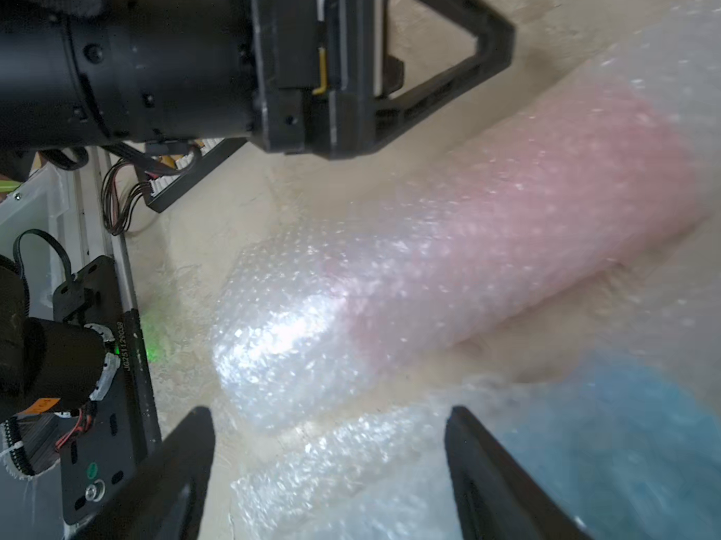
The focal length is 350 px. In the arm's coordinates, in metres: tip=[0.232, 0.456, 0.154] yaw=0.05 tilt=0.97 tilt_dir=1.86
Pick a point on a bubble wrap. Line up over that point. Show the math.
Bubble wrap: pixel (691, 115)
Where the gripper would land: (404, 423)
Error right in the picture ≈ 0.141 m
Error up in the picture ≈ 0.107 m
Picture right, in the arm's axes = (cos(yaw), sin(yaw)) = (cos(0.05), sin(0.05)) = (0.999, 0.050)
Picture up, in the arm's axes = (-sin(yaw), cos(yaw)) = (-0.050, 0.999)
Move = error right × picture right + error up × picture up = 0.141 × (0.999, 0.050) + 0.107 × (-0.050, 0.999) = (0.136, 0.114) m
Goal = tip + move = (0.232, 0.456) + (0.136, 0.114) = (0.368, 0.570) m
Length of the move = √(0.136² + 0.114²) = 0.177 m
Already lined up (within 0.02 m)? 0.177 ≥ 0.02, so no
